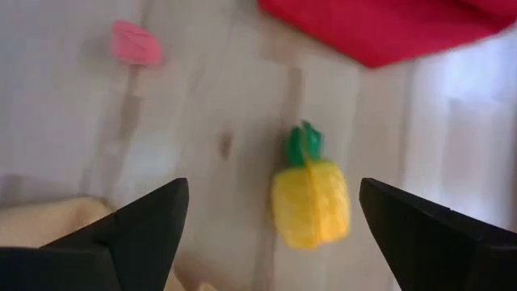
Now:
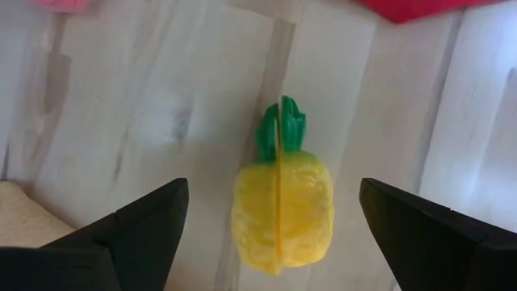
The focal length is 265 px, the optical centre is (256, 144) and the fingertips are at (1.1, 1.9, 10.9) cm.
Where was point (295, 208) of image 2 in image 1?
[325, 196]
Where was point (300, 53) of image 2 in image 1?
[309, 90]
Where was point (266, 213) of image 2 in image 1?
[304, 201]
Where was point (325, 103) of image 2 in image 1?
[330, 125]
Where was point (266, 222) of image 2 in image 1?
[305, 207]
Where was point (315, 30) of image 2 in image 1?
[316, 73]
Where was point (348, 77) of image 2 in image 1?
[344, 106]
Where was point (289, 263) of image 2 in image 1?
[323, 237]
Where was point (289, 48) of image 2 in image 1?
[300, 86]
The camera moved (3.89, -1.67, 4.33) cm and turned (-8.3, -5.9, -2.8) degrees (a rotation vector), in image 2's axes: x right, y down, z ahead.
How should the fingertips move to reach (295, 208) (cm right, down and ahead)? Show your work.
Same point in image 1: (325, 196)
Lens distortion: small
Without the rotation = (325, 196) rotated by (8.3, 5.9, 2.8) degrees = (352, 162)
Shift in x = 352 - 295 = 57 px
Pixels from centre = 352 - 256 = 96 px
Depth = (focal length * move right - pixels from centre * move ahead) / shift = (265 * 3.89 - 96 * 4.33) / 57 = (1030.85 - 415.68) / 57 = 615.17 / 57 = 10.8 cm
Right of the camera = (x - centre x) * depth / focal length = (295 - 256) * 10.8 / 265 = 1.6 cm
Down from the camera = (y - centre y) * depth / focal length = (208 - 144) * 10.8 / 265 = 2.6 cm
From the fingertips = (right, down, depth) - fingertips = (1.6, 2.6, 10.8) - (1.1, 1.9, 10.9) = (0.5, 0.7, -0.1) cm
Would closing now pinch that exact spot? yes
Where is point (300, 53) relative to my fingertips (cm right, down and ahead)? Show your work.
Same point in image 1: (309, 90)
Lens distortion: small
Without the rotation = (309, 90) rotated by (8.3, 5.9, 2.8) degrees = (345, 50)
Shift in x = 345 - 300 = 45 px
Pixels from centre = 345 - 256 = 89 px
Depth = (focal length * move right - pixels from centre * move ahead) / shift = (265 * 3.89 - 89 * 4.33) / 45 = (1030.85 - 385.37) / 45 = 645.48 / 45 = 14.3 cm
Right of the camera = (x - centre x) * depth / focal length = (300 - 256) * 14.3 / 265 = 2.4 cm
Down from the camera = (y - centre y) * depth / focal length = (53 - 144) * 14.3 / 265 = -4.9 cm
From the fingertips = (right, down, depth) - fingertips = (2.4, -4.9, 14.3) - (1.1, 1.9, 10.9) = (1.3, -6.8, 3.4) cm
Would closing now pinch that exact spot? no
